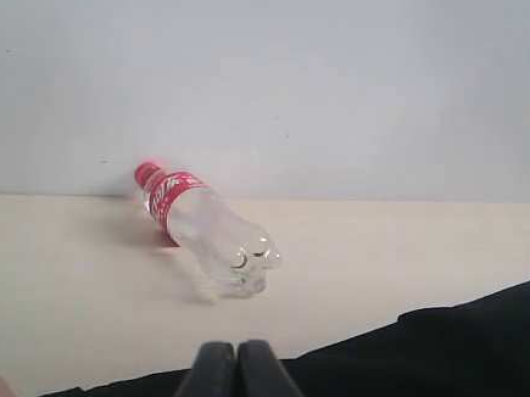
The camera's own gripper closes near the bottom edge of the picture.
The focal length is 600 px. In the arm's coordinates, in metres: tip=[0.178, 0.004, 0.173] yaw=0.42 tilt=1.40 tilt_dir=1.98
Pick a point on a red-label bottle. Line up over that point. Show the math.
Red-label bottle: at (200, 224)
Going straight down, the gripper lands: below the image
Error right in the image ≈ -0.015 m
Error up in the image ≈ 0.396 m
Image right, in the arm's axes = (cos(yaw), sin(yaw)) = (cos(0.42), sin(0.42)) = (0.913, 0.408)
Image up, in the arm's axes = (-sin(yaw), cos(yaw)) = (-0.408, 0.913)
Move = error right × image right + error up × image up = -0.015 × (0.913, 0.408) + 0.396 × (-0.408, 0.913) = (-0.175, 0.355) m
Goal = tip + move = (0.178, 0.004) + (-0.175, 0.355) = (0.003, 0.359) m
Distance to move = √((-0.175)² + 0.355²) = 0.396 m
Already lined up (within 0.02 m)? 0.396 ≥ 0.02, so no
